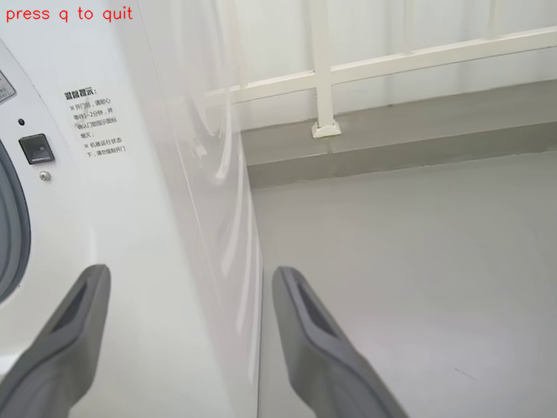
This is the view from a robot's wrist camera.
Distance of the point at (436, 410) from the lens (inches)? 22.6 inches.
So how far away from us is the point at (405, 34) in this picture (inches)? 41.7 inches.
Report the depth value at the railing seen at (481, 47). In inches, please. 41.5 inches.
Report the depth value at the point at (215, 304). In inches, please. 14.6 inches.
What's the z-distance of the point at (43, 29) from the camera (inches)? 8.5 inches.
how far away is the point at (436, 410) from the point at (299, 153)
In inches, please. 25.9 inches.
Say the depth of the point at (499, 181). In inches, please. 39.6 inches.
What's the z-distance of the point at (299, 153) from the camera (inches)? 42.5 inches.
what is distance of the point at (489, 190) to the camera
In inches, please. 38.6 inches.
